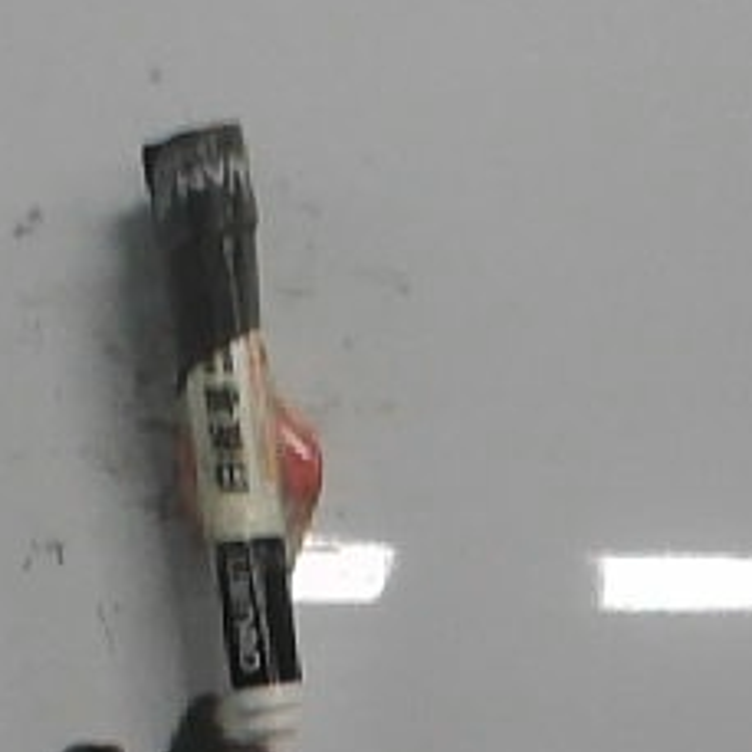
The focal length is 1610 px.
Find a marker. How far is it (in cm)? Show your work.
Location: (195, 172)
Endpoints: (192, 131), (276, 736)
Span in the image = sqrt((276 - 192)^2 + (736 - 131)^2) = 611 px
Physical span: about 11.8 cm
Distance from the camera = focal length * physical span / span in the image = 1610 * 11.8 / 611 = 31.1 cm
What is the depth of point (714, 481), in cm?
33.2
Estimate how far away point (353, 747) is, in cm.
32.7
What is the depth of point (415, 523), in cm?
33.2
